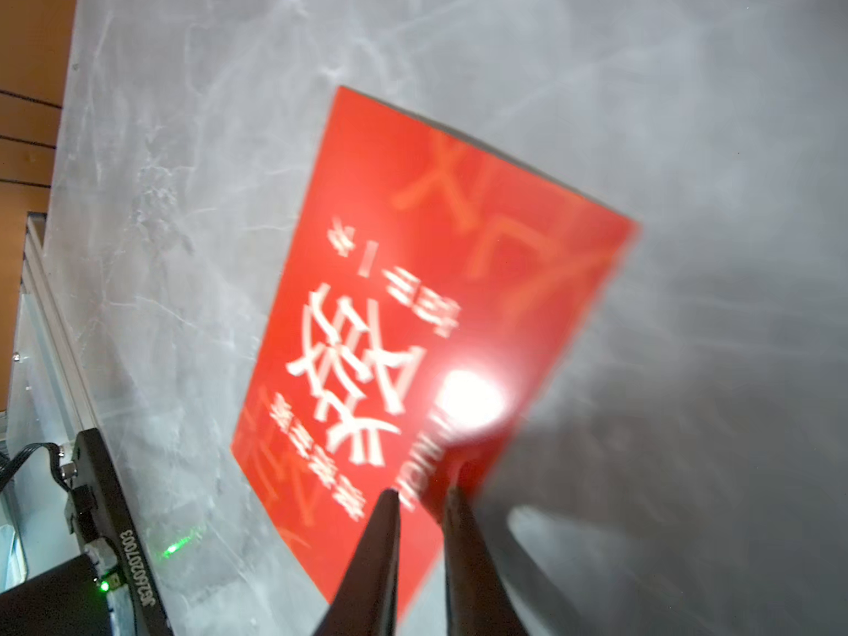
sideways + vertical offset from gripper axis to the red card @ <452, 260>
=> right: 0.007 meters / up: 0.054 meters
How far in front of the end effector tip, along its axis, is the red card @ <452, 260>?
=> around 0.026 meters
